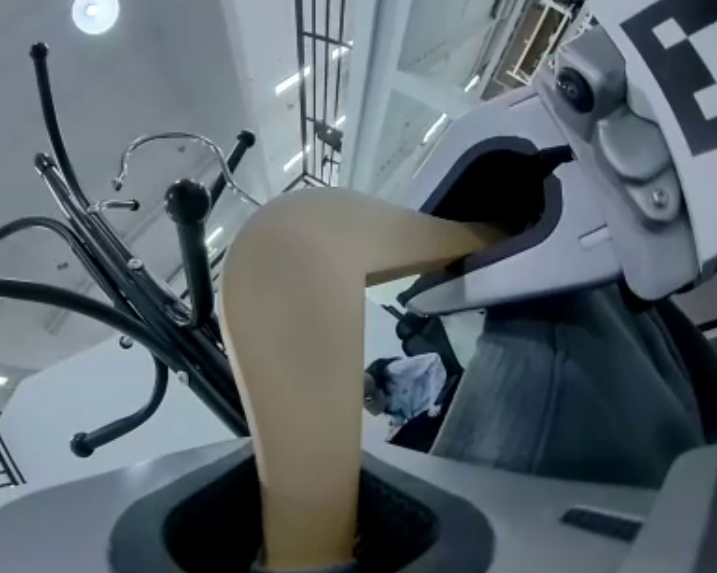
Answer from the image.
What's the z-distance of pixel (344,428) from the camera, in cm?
About 8.5 centimeters
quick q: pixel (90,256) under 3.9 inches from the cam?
No
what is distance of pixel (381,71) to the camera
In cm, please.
About 284.0 centimeters
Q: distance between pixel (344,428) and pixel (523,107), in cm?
About 15.4 centimeters
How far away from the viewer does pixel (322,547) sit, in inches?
About 3.0 inches
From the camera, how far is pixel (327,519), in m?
About 0.079 meters
